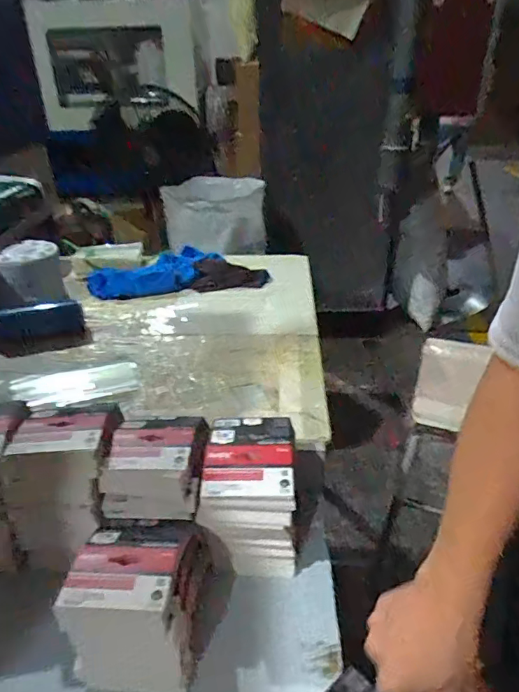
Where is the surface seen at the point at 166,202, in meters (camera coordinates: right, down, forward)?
(-0.312, -0.484, 1.599)

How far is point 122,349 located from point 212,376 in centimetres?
18.8

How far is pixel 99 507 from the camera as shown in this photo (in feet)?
1.748

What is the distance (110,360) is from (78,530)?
35.8 cm

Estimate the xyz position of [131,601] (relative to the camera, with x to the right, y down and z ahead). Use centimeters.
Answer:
(-11.7, 23.2, 43.2)

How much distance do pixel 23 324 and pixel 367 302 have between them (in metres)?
1.582

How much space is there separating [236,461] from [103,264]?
2.623 ft

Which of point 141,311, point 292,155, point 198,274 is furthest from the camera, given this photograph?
point 292,155

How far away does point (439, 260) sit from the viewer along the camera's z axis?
227.6cm

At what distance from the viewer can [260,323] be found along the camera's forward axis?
983mm

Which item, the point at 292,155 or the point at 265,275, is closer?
the point at 265,275

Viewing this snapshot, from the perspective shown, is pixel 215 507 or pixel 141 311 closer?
pixel 215 507

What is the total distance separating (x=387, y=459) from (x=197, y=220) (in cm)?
105.1

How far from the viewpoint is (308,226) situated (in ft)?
6.142

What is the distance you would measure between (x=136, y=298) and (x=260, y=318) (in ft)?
0.930

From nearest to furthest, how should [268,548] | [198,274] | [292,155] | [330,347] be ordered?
1. [268,548]
2. [198,274]
3. [292,155]
4. [330,347]

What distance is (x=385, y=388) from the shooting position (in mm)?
2055

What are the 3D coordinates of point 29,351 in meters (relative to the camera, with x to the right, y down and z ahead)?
(-0.434, 0.011, 0.894)

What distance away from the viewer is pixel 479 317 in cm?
226.5

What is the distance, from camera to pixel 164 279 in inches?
43.35

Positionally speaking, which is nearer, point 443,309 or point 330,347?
point 330,347

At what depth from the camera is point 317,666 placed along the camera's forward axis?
48.5cm

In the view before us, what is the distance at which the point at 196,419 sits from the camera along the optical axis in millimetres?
626
